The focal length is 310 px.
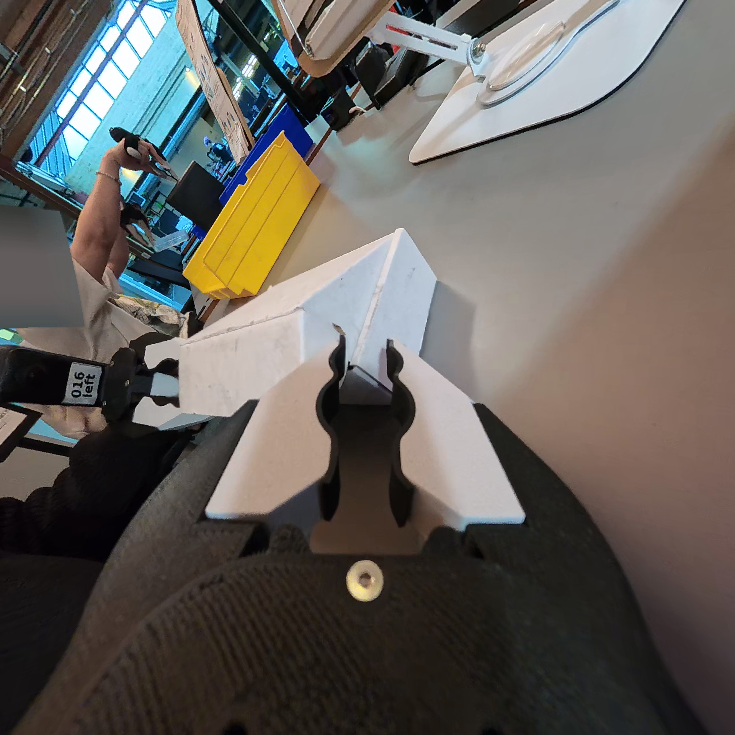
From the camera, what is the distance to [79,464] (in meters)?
0.385

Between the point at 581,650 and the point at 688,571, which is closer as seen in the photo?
the point at 581,650

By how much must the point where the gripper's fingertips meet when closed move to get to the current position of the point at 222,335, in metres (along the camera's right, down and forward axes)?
(-0.089, -0.005, 0.036)

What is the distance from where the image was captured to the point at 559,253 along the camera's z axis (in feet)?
0.562

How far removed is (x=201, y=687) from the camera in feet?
0.130

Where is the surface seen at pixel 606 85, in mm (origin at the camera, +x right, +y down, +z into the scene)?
(155, -183, 199)

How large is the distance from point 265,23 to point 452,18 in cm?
658.6

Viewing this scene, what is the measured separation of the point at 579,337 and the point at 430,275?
110 millimetres

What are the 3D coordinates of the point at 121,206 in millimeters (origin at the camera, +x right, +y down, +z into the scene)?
(-754, -494, 943)

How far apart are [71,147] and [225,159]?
11.150 ft

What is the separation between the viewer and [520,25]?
319 mm

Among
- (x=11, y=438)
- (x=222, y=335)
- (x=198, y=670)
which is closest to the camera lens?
(x=198, y=670)

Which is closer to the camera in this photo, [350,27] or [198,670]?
[198,670]

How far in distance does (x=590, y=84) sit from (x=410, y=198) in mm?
157

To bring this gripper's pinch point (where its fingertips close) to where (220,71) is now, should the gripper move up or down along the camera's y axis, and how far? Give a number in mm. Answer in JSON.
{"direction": "up", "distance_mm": 906}

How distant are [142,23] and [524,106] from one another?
25.513 ft

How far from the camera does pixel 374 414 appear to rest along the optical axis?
0.704 feet

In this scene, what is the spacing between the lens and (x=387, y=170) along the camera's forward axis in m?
0.401

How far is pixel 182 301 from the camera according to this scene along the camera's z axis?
3734 millimetres

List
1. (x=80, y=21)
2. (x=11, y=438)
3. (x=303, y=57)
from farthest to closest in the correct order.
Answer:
(x=80, y=21), (x=11, y=438), (x=303, y=57)

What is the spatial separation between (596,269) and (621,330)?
0.038m

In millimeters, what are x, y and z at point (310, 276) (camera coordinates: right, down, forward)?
(-37, -59, 202)

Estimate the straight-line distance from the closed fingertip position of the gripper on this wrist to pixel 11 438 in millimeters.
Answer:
1053

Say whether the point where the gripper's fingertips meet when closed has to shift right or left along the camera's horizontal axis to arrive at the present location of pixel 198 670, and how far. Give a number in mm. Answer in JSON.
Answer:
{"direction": "left", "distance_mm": 22}

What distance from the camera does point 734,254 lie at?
0.389 ft

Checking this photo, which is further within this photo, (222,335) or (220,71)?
(220,71)

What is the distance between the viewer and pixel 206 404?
0.205 meters
